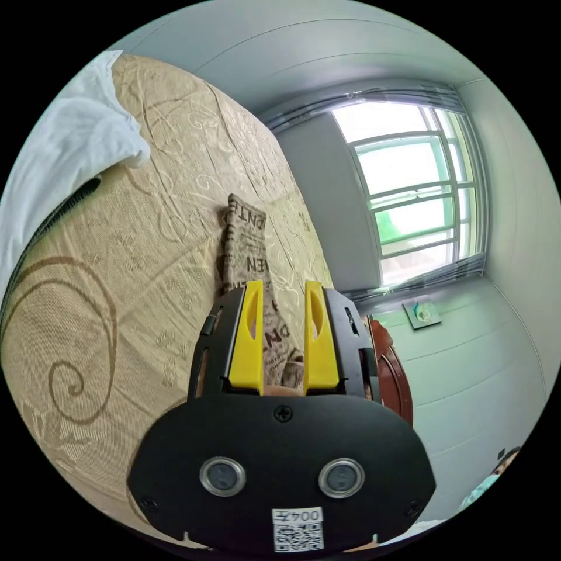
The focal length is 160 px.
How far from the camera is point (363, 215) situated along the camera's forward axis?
6.681ft

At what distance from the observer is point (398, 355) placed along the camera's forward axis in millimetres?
1770

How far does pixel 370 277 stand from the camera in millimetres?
2499

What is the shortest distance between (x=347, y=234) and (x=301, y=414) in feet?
8.135

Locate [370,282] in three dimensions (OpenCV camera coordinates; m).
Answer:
(1.471, -0.053, 2.552)

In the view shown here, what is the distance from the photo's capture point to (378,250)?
2301mm

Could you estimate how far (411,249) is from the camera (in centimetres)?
223.4

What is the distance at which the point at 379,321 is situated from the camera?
7.842 feet

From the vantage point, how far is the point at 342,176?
6.033 ft

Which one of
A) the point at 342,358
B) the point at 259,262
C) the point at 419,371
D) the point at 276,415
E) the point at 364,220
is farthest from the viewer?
the point at 364,220

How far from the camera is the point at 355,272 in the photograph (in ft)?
8.186

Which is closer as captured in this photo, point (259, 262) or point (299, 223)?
point (259, 262)

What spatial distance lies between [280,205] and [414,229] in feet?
8.674

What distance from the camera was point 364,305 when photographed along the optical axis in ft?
8.847

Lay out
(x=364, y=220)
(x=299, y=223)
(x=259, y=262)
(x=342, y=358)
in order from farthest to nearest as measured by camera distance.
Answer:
(x=364, y=220) → (x=299, y=223) → (x=259, y=262) → (x=342, y=358)

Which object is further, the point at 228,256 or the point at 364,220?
the point at 364,220

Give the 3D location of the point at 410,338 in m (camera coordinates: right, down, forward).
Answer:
(1.823, 0.761, 1.872)

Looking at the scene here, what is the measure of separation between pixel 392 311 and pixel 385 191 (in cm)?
192.3

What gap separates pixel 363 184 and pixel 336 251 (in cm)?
106.0

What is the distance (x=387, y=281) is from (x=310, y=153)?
243.4cm

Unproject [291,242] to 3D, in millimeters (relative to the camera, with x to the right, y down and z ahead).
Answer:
(35, -183, 680)

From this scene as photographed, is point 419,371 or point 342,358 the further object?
point 419,371

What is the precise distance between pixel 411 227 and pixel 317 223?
5.203 feet
